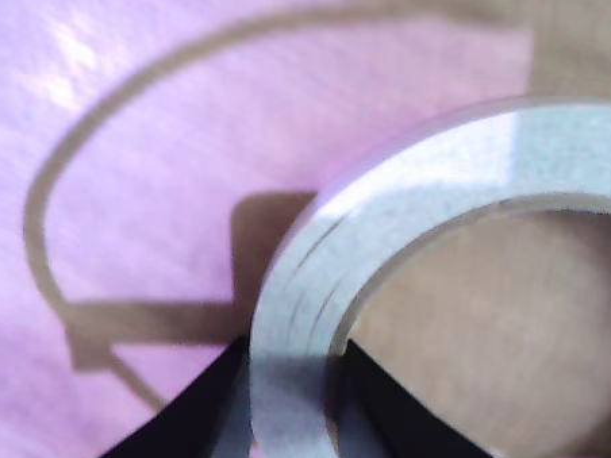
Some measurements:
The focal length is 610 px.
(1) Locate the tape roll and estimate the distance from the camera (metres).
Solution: (410, 218), 0.112 m
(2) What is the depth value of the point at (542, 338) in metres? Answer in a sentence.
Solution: From the viewpoint of this photo, the point at (542, 338) is 0.137 m away.
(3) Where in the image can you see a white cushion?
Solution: No white cushion in view, so I can't say.
